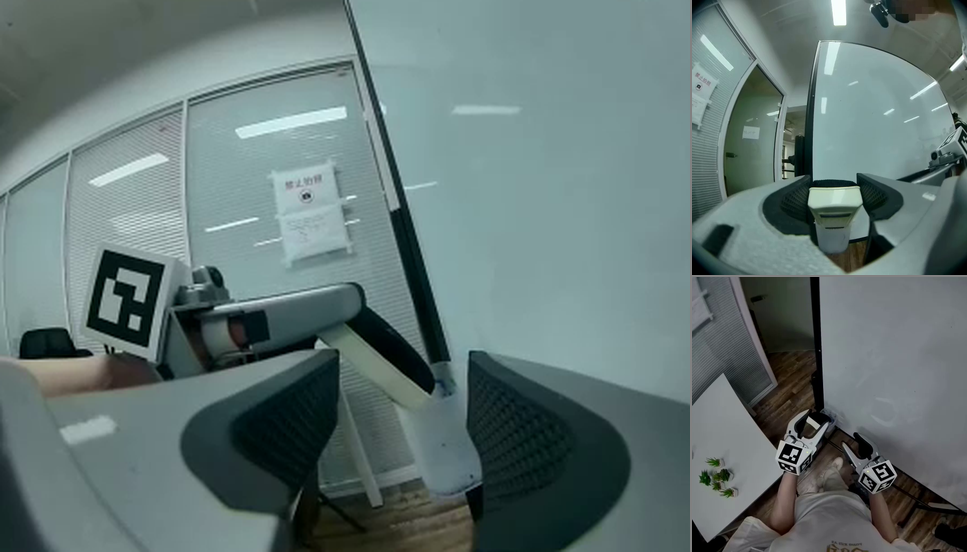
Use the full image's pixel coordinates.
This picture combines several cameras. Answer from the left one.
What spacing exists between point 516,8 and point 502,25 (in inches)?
0.46

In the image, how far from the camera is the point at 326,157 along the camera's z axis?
1.311m

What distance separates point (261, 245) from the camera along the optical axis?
133.6 cm

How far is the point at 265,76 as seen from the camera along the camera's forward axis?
1322 mm

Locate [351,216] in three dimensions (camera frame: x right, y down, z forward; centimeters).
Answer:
(2.6, -28.5, 129.8)

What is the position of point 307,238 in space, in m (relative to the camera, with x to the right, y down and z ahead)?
(-0.179, -0.177, 1.307)

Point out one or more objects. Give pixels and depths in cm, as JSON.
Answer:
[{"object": "eraser", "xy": [374, 370], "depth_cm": 18.2}]

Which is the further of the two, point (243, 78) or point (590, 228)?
point (243, 78)

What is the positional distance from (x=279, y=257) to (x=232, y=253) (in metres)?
0.247

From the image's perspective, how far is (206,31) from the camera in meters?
1.388

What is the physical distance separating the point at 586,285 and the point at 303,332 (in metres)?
0.154

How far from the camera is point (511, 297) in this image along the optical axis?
0.444ft

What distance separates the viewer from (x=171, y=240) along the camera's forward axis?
1.392 metres

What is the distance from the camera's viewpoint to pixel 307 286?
131.4 centimetres

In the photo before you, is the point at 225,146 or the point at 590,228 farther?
the point at 225,146

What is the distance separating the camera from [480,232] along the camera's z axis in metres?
0.149

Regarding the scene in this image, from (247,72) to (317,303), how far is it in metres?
1.783

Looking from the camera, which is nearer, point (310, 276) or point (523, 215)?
point (523, 215)
